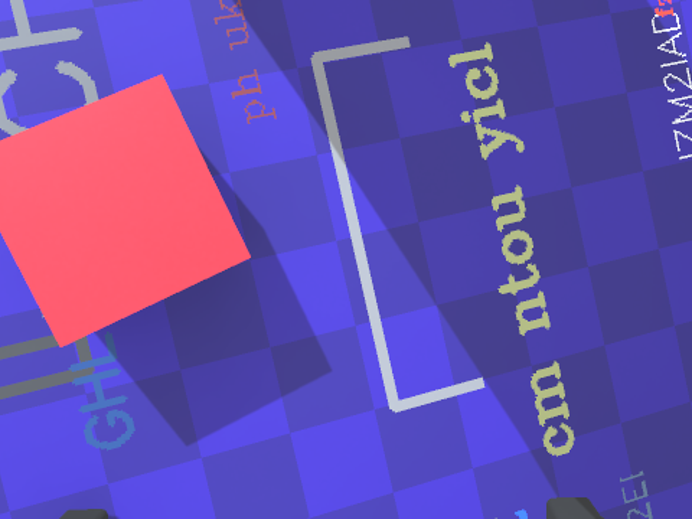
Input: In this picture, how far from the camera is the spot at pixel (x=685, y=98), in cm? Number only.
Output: 15
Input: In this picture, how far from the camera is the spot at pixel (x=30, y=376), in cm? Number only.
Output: 13
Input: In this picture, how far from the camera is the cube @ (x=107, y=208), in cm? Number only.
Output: 10
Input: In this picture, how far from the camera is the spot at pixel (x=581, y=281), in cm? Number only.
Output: 14
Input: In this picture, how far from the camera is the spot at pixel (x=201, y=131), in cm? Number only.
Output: 13
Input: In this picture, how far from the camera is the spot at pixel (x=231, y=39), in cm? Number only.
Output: 13
